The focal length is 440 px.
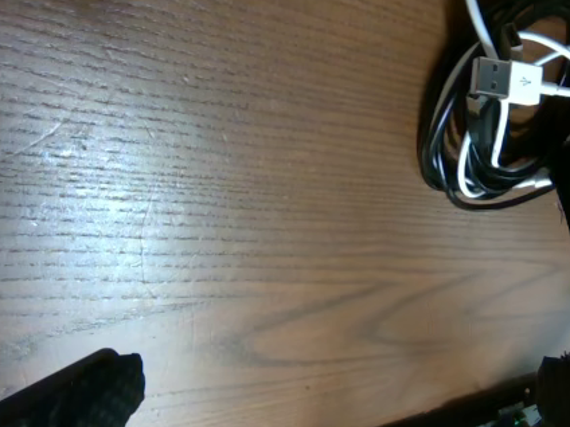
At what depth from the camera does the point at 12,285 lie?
0.580 feet

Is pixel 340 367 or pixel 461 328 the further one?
pixel 461 328

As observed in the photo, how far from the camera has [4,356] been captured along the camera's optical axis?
19.6 cm

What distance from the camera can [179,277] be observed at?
203mm

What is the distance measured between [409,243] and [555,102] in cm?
10.9

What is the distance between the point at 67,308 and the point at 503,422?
0.469m

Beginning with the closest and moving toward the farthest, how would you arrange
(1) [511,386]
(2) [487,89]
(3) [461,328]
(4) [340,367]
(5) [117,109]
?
1. (5) [117,109]
2. (2) [487,89]
3. (4) [340,367]
4. (3) [461,328]
5. (1) [511,386]

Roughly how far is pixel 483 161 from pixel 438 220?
51mm

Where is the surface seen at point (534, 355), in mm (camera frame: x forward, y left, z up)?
(455, -281, -160)

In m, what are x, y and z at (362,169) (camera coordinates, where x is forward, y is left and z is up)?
(0.202, -0.037, 0.020)

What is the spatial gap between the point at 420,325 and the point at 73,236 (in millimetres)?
239

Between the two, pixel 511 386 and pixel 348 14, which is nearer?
pixel 348 14

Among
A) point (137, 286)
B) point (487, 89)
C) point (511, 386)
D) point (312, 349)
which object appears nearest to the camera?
point (487, 89)

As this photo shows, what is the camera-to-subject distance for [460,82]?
0.602 feet

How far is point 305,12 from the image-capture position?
15.1 cm

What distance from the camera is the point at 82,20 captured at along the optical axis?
13.3 centimetres

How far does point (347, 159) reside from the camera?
7.69 inches

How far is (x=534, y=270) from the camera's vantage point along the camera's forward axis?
330mm

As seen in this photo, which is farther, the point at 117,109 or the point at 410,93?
the point at 410,93

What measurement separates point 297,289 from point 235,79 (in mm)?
121

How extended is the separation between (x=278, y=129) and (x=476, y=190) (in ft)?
0.389

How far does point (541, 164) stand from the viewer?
221mm

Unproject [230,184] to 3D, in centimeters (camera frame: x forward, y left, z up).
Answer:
(18.3, 2.1, 1.2)
